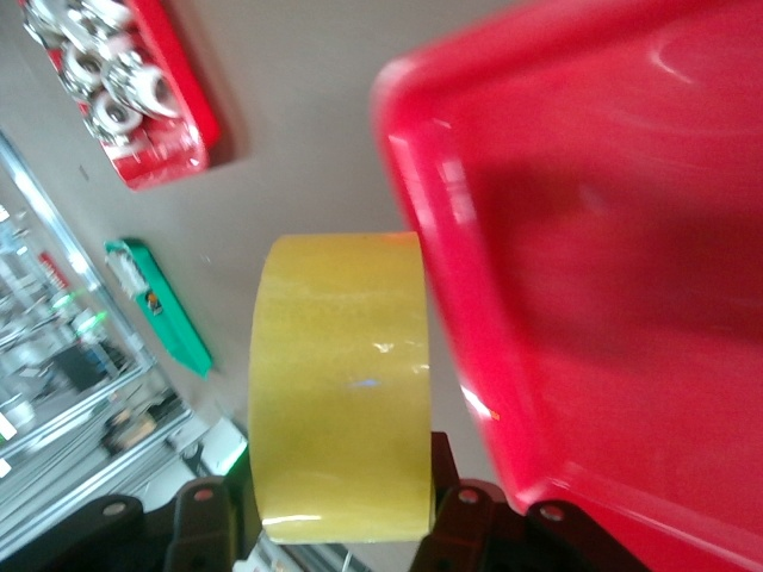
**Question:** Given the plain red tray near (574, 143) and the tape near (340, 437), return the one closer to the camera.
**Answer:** the tape

